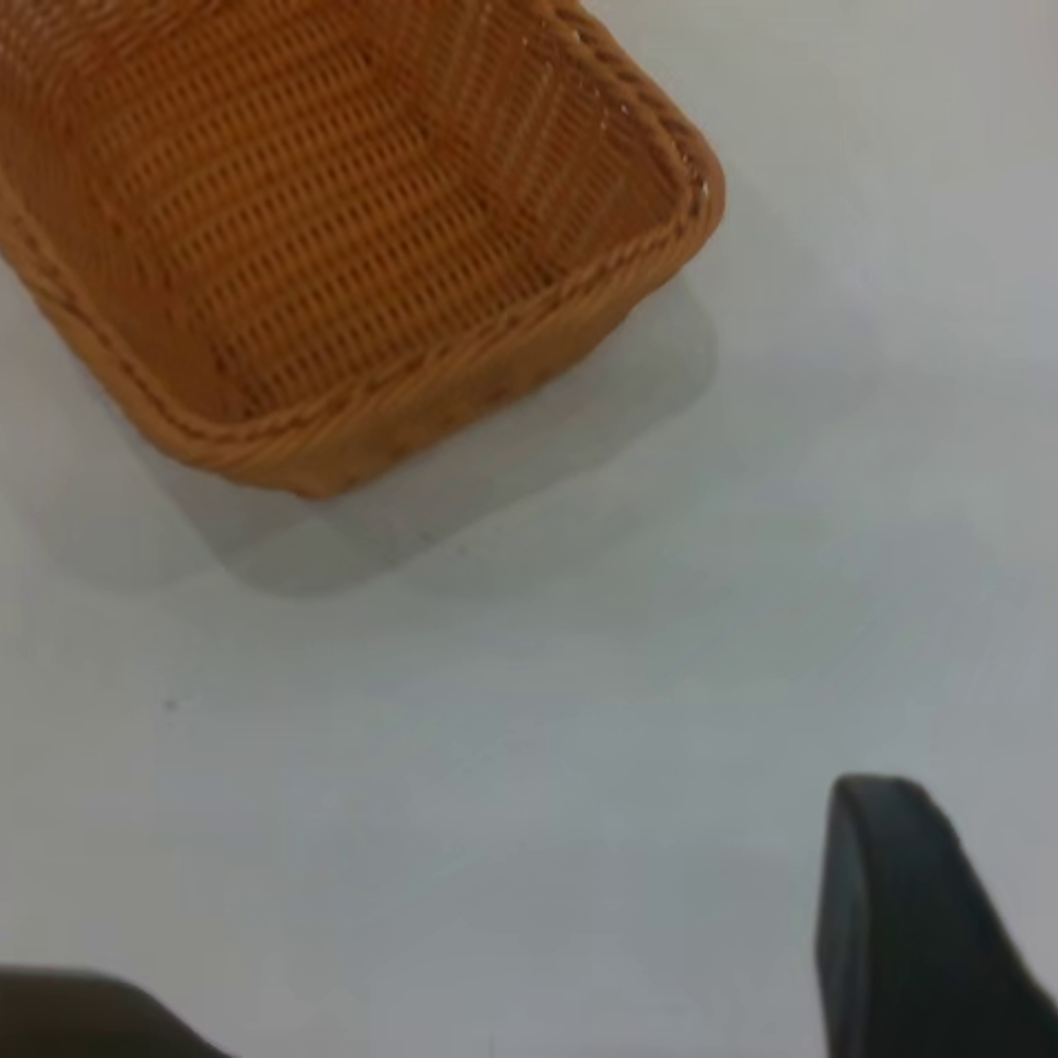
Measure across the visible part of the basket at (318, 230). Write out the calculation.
True size ≈ 20.4 cm
Opposite edges: (1, 247), (699, 247)
Size in the image = 699 − 1 = 698 px
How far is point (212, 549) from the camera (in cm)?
46.2
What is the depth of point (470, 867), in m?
0.41
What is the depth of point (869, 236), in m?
0.51
